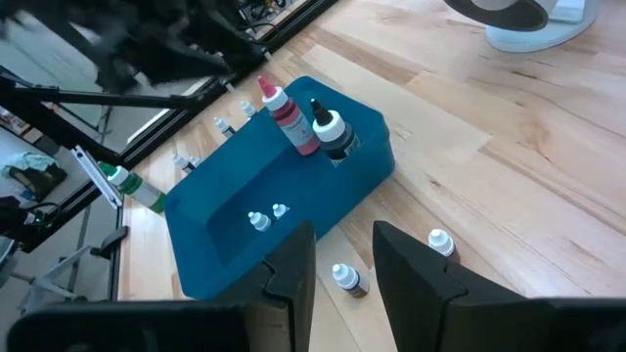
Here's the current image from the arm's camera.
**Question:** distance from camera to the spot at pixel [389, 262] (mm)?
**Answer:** around 88 millimeters

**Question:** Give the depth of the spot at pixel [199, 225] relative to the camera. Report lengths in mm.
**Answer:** around 442 millimeters

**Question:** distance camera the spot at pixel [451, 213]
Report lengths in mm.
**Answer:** around 287 millimeters

